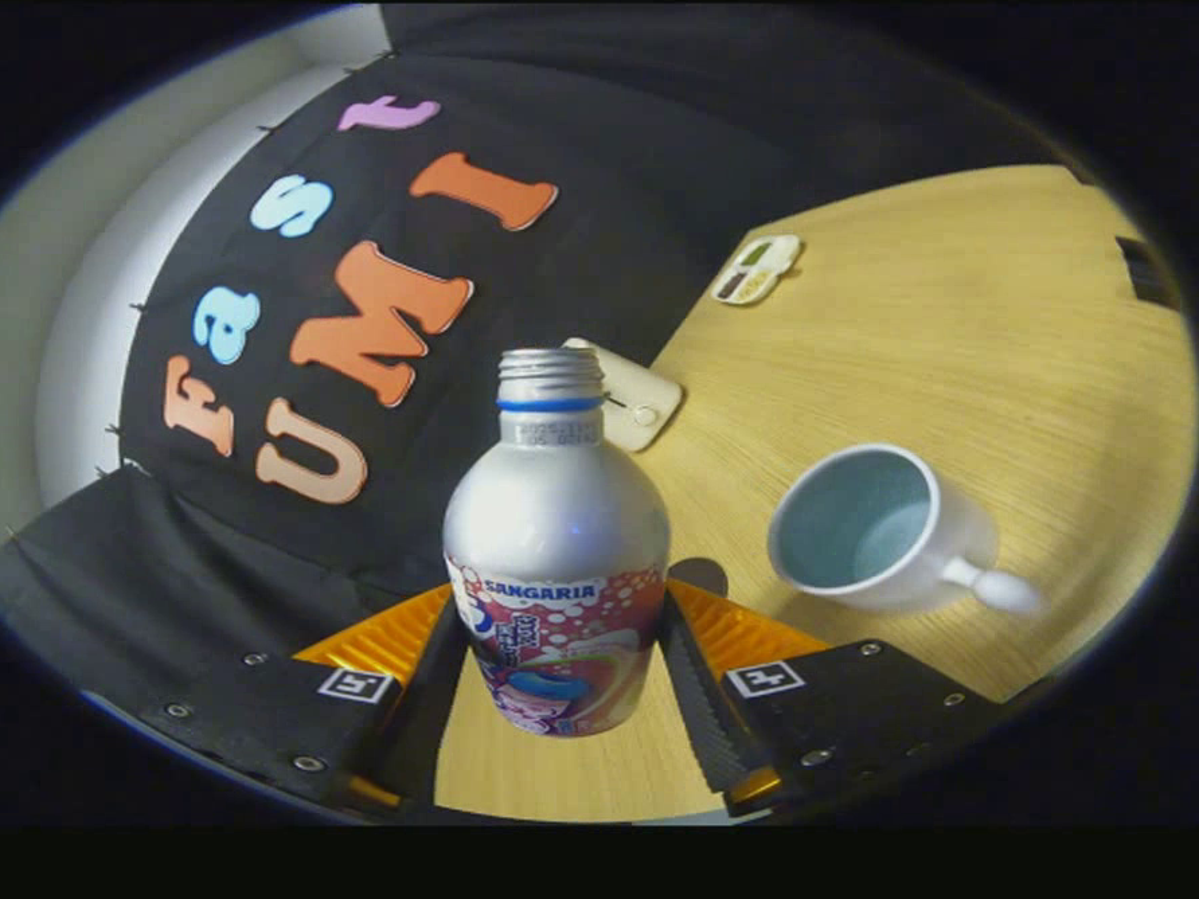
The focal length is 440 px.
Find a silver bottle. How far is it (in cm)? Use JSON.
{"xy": [555, 523], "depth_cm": 9.7}
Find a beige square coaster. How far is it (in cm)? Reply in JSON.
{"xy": [640, 402], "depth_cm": 45.3}
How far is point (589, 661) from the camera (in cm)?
10.2
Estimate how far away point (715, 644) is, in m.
0.090
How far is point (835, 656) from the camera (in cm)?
6.6
